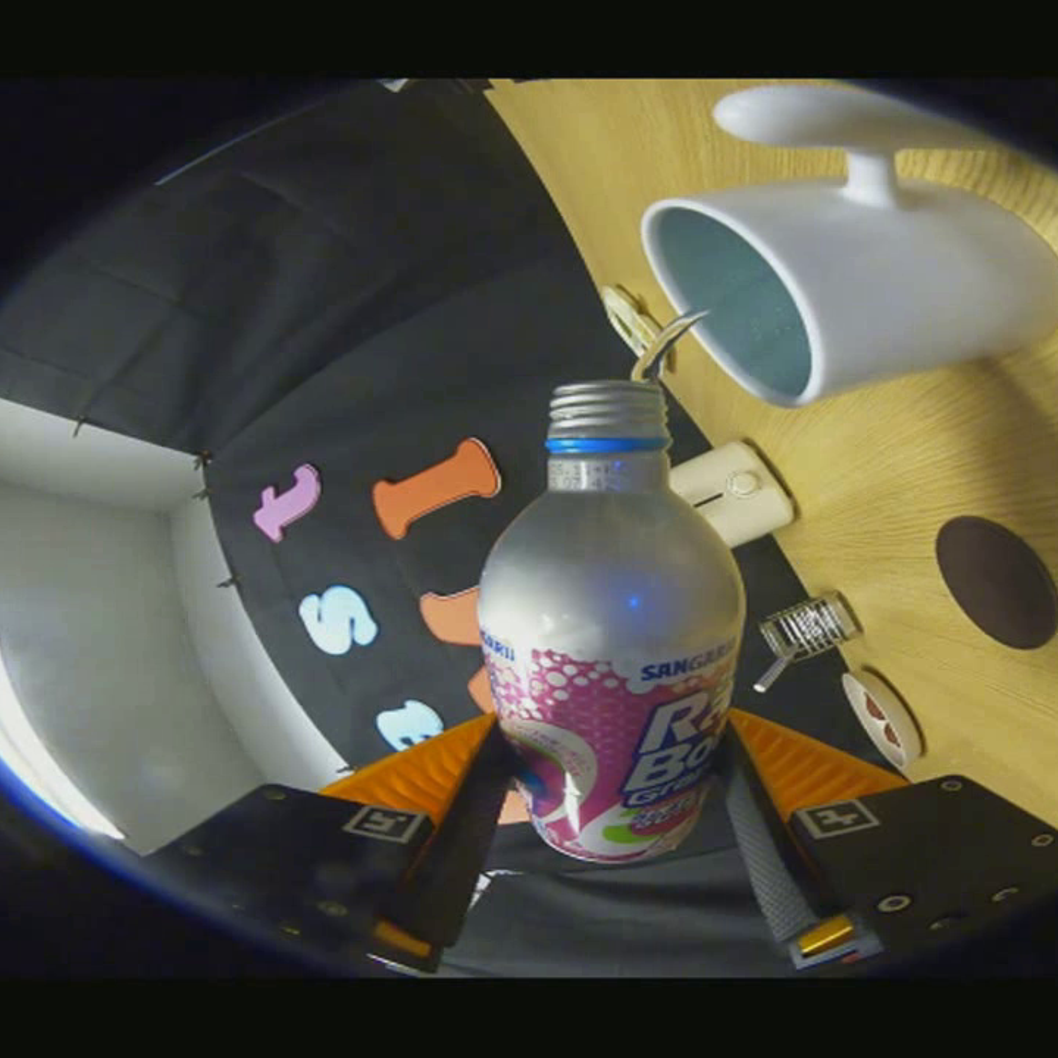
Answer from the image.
[request] Which is more close to camera, the bottle or the dark brown round coaster?
[reply] The bottle
[request] How wide do my fingers need to spread to hold the bottle?
[reply] Approx. 5.8 centimeters
[request] Range to the white mug?
[reply] Approx. 7.0 centimeters
